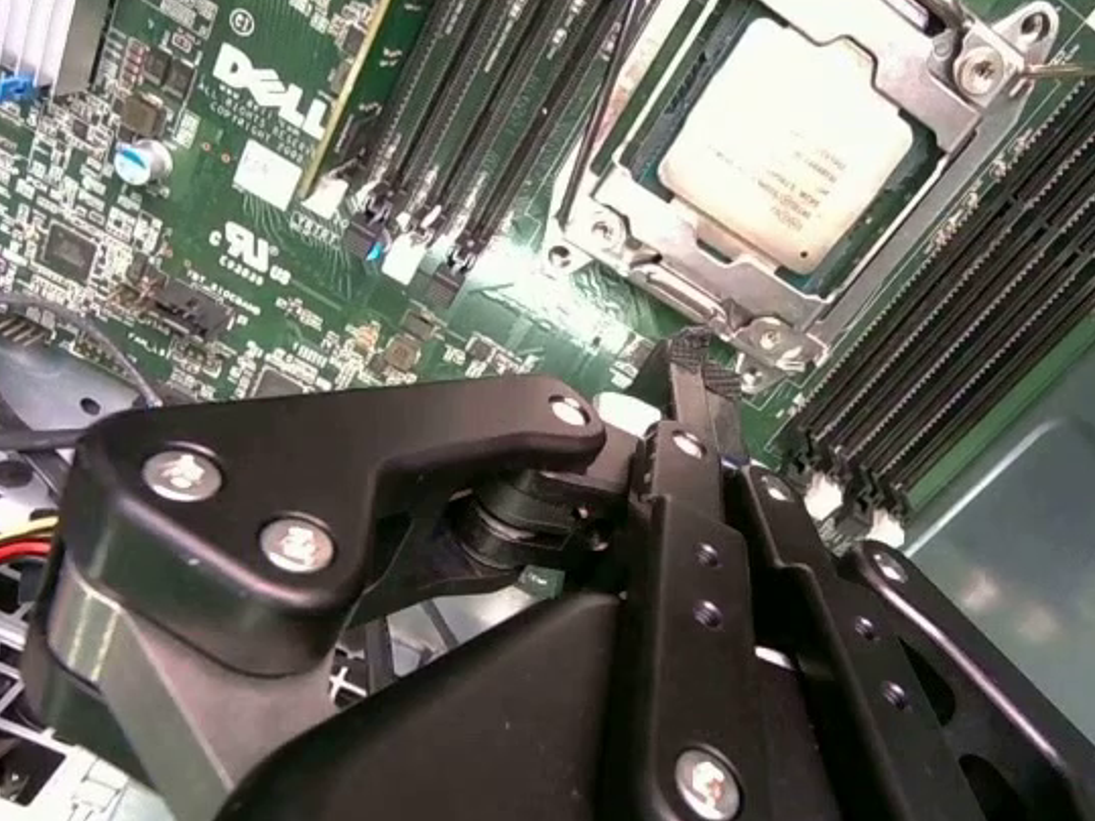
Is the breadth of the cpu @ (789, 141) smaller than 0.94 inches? No
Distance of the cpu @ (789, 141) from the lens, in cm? About 16.7 centimetres
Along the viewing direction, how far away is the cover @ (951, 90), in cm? About 16.3 centimetres
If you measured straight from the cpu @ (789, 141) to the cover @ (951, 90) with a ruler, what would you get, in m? About 0.034 metres
